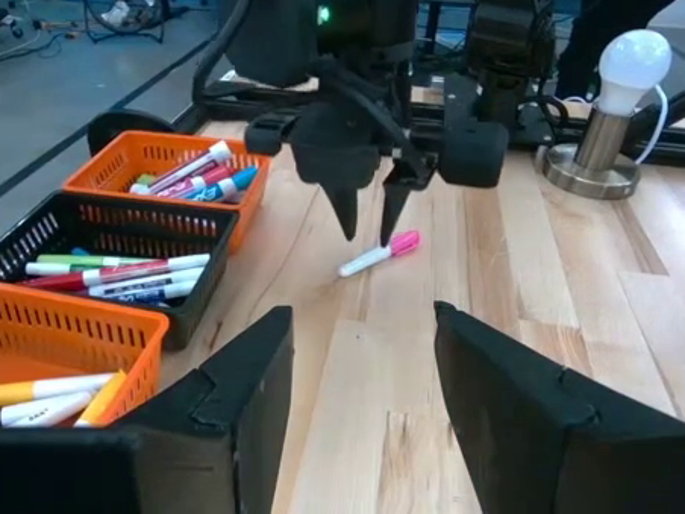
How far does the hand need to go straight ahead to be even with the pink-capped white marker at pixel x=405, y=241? 29.9 cm from the fingertips.
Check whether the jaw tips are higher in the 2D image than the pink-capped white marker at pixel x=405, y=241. No.
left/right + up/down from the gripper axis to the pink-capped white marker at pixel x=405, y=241 It's 5.9 cm right and 8.4 cm down in the gripper's frame.
